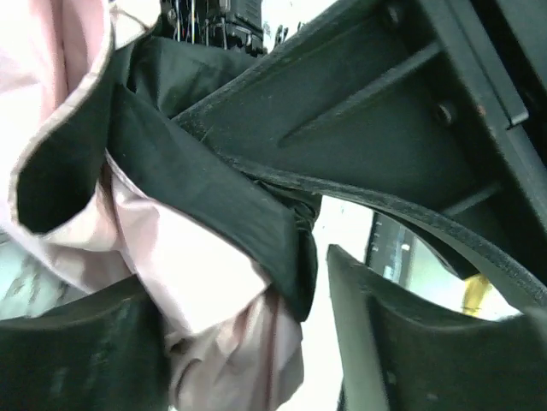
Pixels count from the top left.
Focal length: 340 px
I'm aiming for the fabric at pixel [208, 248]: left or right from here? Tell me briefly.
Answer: The fabric at pixel [208, 248]? left.
